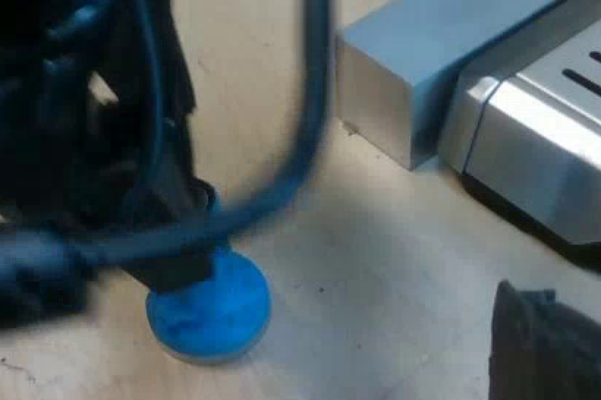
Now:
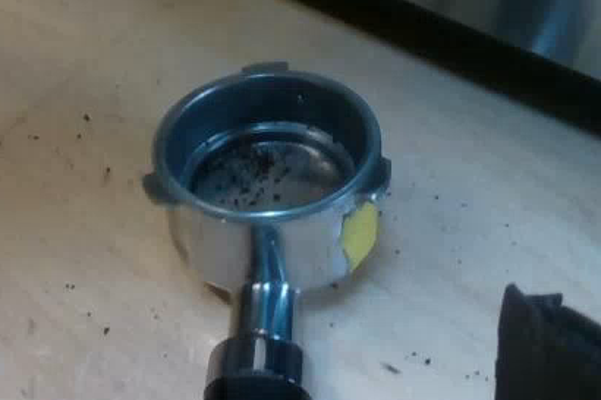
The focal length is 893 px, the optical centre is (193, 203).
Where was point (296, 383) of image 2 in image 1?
out of view
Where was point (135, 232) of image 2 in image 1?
out of view
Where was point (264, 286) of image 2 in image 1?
out of view
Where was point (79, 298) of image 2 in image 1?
out of view
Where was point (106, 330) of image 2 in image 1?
out of view
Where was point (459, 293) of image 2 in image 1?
out of view
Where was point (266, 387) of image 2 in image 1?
out of view
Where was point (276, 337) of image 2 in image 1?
out of view
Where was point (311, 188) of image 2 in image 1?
out of view
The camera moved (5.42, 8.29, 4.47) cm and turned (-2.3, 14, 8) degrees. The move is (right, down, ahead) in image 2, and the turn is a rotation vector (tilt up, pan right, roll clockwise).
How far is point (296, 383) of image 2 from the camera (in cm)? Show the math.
Same point in image 1: out of view, so can't triangulate
Depth by eye ≈ 20.8 cm
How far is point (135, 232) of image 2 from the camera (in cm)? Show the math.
Same point in image 1: out of view, so can't triangulate
Depth by eye ≈ 26.7 cm
